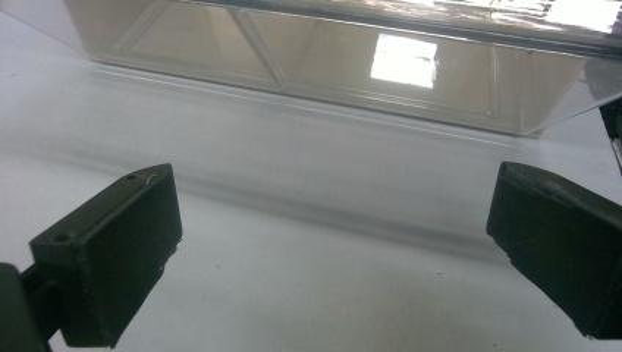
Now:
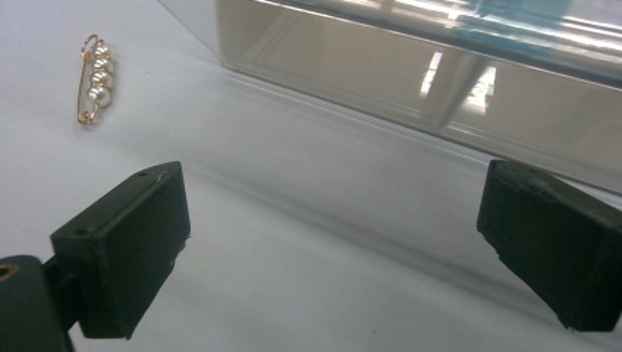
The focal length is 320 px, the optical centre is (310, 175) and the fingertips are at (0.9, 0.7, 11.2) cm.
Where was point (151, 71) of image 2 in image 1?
[17, 73]
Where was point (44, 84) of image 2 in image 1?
out of view
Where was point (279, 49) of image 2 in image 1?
[144, 36]
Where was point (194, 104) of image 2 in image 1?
[61, 99]
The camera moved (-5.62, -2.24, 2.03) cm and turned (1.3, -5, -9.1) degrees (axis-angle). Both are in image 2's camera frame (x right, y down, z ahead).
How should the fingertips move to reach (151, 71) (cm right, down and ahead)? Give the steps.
Same point in image 1: (17, 73)
Lens distortion: small
Without the rotation = (17, 73) rotated by (-1.3, 5, 9.1) degrees = (84, 48)
Parallax in x = 84 - 151 = -67 px
Pixels from centre = 84 - 310 = -226 px
Depth = (focal length · move right - pixels from centre · move ahead) / parallax = (320 · (-5.62) - (-226) · 2.03) / (-67) = (-1798.4 - (-458.78)) / (-67) = -1339.62 / (-67) = 20.0 cm
Right of the camera = (x - centre x) · depth / focal length = (151 - 310) · 20.0 / 320 = -9.9 cm
Down from the camera = (y - centre y) · depth / focal length = (71 - 175) · 20.0 / 320 = -6.5 cm
Offset = (right, down, depth) - fingertips = (-9.9, -6.5, 20.0) - (0.9, 0.7, 11.2) = (-10.8, -7.2, 8.8) cm
Between the fingers? no
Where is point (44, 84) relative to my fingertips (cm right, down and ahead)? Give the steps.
Same point in image 1: out of view, so can't triangulate
Estimated depth ≈ 19.3 cm
Right of the camera ≈ -16.2 cm
Down from the camera ≈ -5.6 cm
Offset = (right, down, depth) - fingertips = (-16.2, -5.6, 19.3) - (0.9, 0.7, 11.2) = (-17.1, -6.3, 8.1) cm
Between the fingers? no
